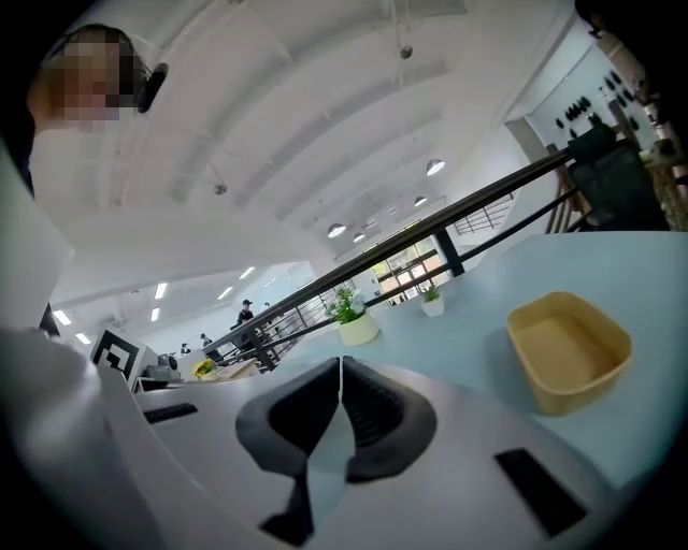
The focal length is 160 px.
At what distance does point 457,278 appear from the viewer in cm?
53.4

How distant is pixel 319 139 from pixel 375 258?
3.404m

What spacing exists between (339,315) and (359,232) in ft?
20.658

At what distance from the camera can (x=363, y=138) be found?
3.017 metres

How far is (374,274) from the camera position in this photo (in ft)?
22.301

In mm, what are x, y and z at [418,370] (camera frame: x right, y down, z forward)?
(131, 161, 245)

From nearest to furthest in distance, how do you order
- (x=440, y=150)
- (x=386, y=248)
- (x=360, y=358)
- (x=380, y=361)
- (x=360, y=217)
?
(x=380, y=361), (x=360, y=358), (x=386, y=248), (x=440, y=150), (x=360, y=217)

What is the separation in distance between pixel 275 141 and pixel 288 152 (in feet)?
1.286

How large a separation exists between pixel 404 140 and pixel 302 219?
3.746 m

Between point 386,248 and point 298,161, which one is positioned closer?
point 386,248

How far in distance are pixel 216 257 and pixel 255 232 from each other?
1.289 metres

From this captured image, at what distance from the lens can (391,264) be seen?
6.525m

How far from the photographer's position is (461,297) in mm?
394

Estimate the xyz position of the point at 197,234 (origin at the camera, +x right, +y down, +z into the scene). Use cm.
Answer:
(-250.3, -74.4, 217.3)

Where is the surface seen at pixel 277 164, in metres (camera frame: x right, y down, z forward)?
(-1.347, -2.340, 2.812)

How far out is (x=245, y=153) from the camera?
2139mm

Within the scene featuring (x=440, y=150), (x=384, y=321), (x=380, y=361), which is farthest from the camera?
(x=440, y=150)

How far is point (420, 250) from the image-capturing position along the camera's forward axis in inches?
243.31

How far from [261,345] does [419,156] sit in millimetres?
5802

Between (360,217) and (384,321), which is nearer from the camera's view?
(384,321)

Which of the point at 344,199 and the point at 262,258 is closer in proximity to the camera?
the point at 262,258

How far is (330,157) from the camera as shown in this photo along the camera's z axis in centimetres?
326.2

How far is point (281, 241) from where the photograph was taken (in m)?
4.276
